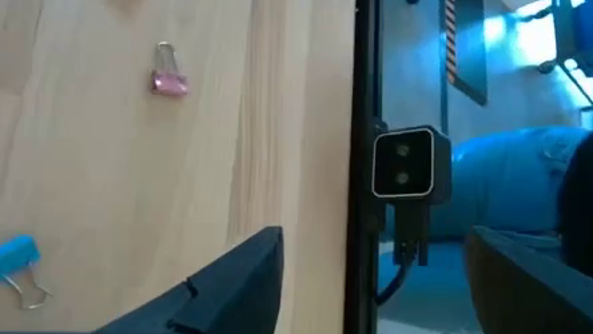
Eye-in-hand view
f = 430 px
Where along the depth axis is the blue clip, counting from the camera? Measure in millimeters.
Around 157 millimeters.
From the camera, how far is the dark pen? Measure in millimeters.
I don't see a dark pen.
